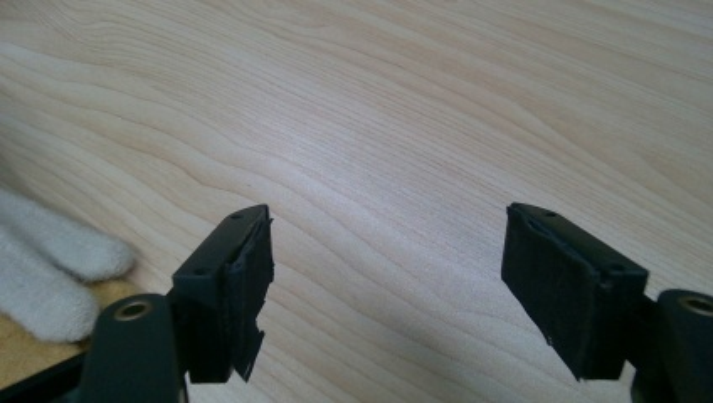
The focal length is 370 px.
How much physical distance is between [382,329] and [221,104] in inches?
5.84

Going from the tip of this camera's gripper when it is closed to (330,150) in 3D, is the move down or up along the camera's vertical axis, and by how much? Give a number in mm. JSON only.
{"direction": "up", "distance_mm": 33}

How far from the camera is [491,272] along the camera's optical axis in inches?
6.09

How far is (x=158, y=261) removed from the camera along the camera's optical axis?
0.162 metres

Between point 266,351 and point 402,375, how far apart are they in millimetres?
54

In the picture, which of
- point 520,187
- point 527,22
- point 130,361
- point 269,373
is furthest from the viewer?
point 527,22

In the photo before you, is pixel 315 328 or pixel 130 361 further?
pixel 315 328

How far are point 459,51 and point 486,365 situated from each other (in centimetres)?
17.1

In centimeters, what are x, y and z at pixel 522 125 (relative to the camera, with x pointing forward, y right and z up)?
(18.9, 8.6, 4.0)

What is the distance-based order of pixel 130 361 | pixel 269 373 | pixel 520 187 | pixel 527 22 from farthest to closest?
pixel 527 22
pixel 520 187
pixel 269 373
pixel 130 361

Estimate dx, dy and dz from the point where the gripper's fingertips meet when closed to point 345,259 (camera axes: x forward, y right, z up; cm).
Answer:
(4.7, -1.3, -1.9)

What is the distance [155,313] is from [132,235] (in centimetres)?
12.6

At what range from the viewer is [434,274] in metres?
0.155

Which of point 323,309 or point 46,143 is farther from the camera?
point 46,143

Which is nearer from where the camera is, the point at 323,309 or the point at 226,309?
the point at 226,309

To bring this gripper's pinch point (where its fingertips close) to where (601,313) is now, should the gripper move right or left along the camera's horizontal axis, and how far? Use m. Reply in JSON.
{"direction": "right", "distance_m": 0.036}

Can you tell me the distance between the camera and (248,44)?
0.227 meters

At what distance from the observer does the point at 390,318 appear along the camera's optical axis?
148 mm

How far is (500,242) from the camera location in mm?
161

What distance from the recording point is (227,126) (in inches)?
7.75

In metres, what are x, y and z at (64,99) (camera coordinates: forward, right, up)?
(0.212, -0.170, 0.059)

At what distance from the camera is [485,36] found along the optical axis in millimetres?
221

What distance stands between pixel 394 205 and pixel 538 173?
7.2 centimetres

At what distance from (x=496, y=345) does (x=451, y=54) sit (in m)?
0.161

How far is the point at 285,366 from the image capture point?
14.1 cm

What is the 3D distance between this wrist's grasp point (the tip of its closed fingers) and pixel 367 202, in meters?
0.060

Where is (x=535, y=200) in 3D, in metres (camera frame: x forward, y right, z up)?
(0.169, 0.084, 0.000)
